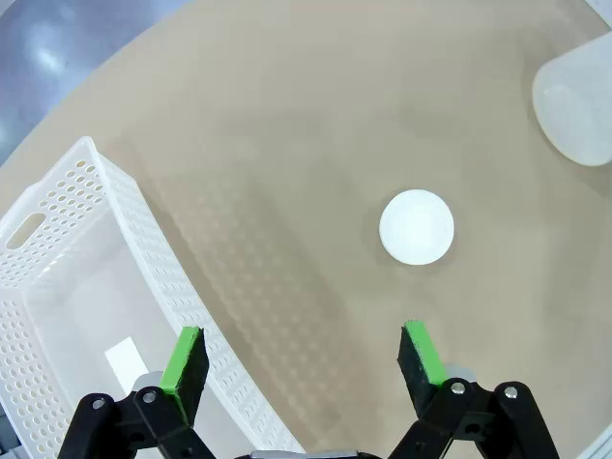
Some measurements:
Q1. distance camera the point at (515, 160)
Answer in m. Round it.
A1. That's 0.25 m.

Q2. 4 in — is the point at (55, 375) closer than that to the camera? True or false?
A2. false

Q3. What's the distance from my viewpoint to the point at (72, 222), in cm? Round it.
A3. I'd estimate 26 cm.

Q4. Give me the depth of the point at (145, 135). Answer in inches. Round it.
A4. The depth is 11 in.

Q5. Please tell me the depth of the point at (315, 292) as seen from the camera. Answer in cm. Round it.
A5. Approximately 25 cm.

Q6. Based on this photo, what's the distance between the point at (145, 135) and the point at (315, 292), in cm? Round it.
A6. They're about 20 cm apart.

